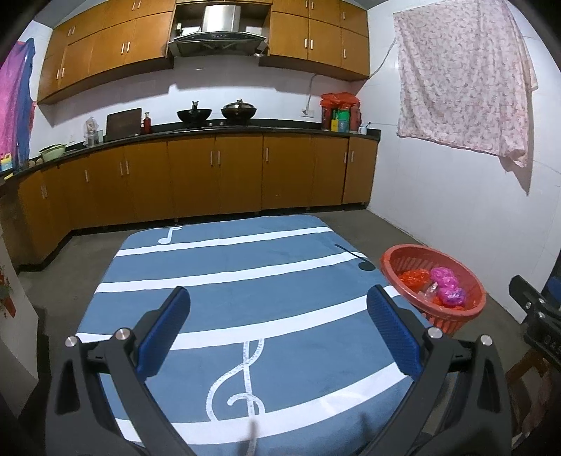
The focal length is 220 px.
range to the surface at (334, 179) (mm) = 1905
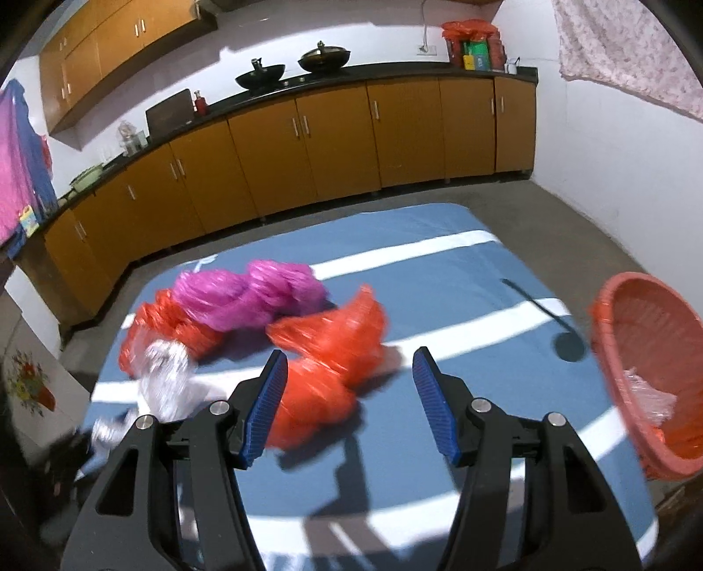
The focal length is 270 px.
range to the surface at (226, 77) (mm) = 1308
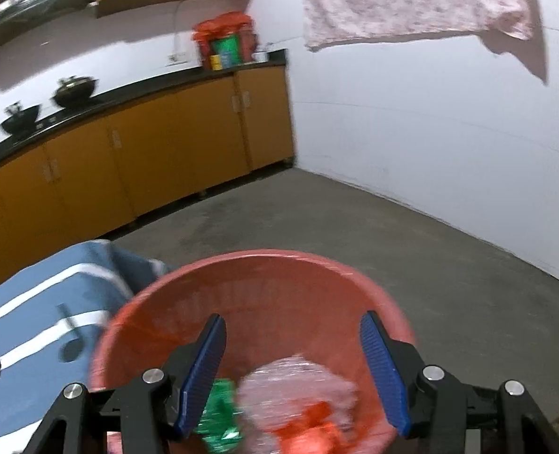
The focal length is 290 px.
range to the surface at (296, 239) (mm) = 1268
